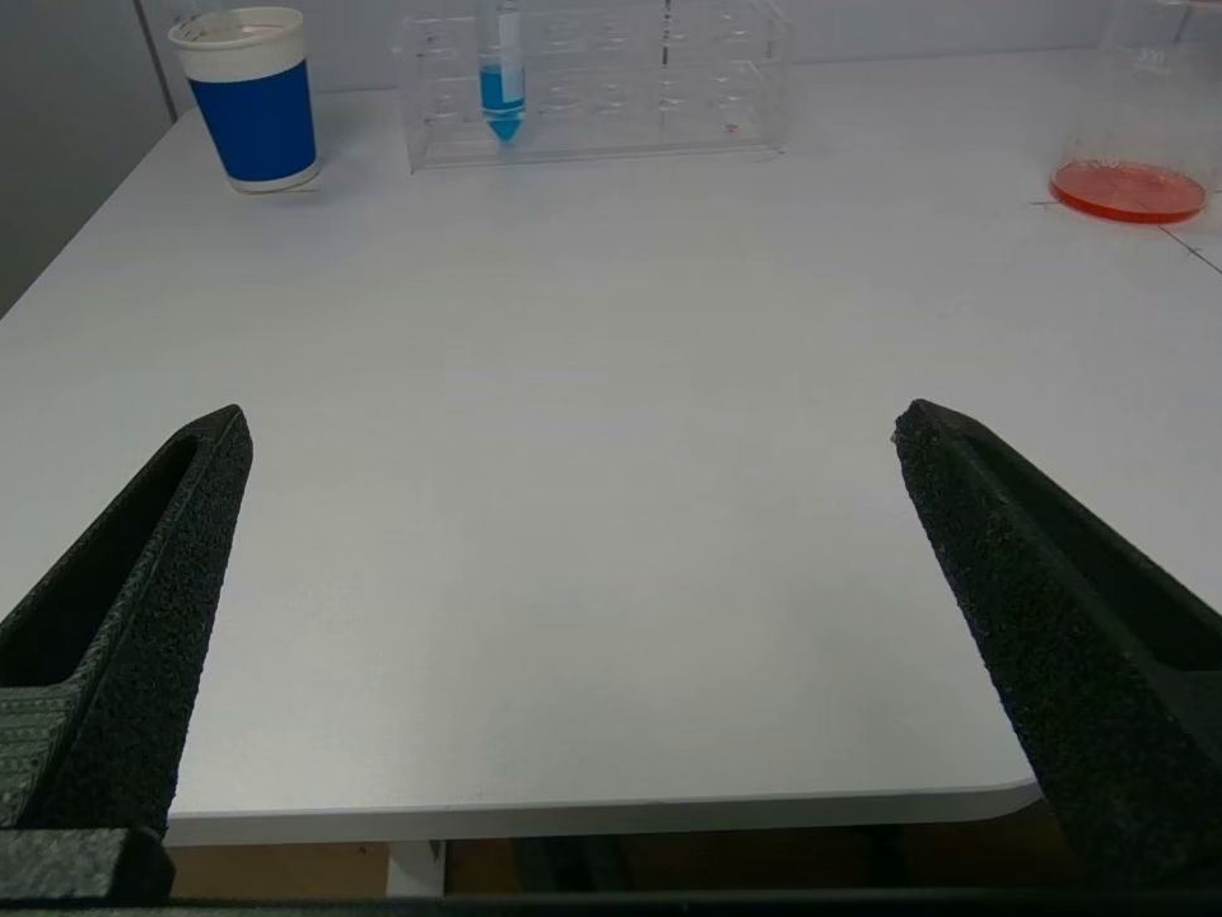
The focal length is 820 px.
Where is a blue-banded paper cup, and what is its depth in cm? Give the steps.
Position in the image: (241, 46)
Edges: (198, 105), (310, 94)
Span in pixels = √((310 − 198)² + (105 − 94)²) = 113 px
Actual span ≈ 6.6 cm
Depth = focal length × actual span ÷ span in pixels = 820 × 6.6 ÷ 113 = 47.9 cm
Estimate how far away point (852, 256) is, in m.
0.406
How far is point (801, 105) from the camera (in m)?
0.572
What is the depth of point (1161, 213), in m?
0.402
